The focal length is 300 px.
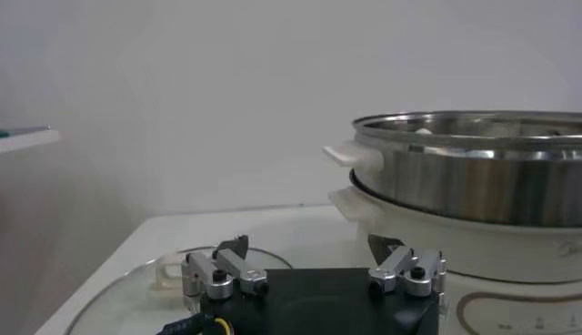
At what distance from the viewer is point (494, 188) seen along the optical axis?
23.9cm

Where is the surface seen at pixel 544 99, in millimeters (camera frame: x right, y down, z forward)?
(582, -164, 687)

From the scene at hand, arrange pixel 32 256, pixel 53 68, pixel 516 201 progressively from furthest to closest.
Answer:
pixel 32 256 > pixel 53 68 > pixel 516 201

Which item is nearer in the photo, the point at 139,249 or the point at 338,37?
the point at 139,249

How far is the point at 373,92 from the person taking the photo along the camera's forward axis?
25.40 inches

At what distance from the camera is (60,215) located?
65.4 centimetres

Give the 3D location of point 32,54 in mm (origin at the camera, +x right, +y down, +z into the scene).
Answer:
(-505, -223, 571)

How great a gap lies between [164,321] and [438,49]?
0.696m

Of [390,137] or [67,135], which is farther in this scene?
[67,135]

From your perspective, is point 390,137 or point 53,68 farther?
point 53,68

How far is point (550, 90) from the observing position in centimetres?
68.2

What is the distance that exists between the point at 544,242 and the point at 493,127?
260 millimetres

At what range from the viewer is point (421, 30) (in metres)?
0.619

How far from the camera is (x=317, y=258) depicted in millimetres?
476

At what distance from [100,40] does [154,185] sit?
30.3 cm

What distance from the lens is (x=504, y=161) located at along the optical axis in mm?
232

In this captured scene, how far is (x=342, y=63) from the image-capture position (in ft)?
2.046

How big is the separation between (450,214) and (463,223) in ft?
0.040

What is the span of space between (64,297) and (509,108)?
1135mm

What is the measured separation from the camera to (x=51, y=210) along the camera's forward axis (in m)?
0.650

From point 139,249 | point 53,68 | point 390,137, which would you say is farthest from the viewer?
point 53,68

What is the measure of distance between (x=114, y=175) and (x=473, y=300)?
675 mm

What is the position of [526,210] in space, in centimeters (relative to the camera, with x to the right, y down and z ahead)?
(18.5, 3.2, 23.5)
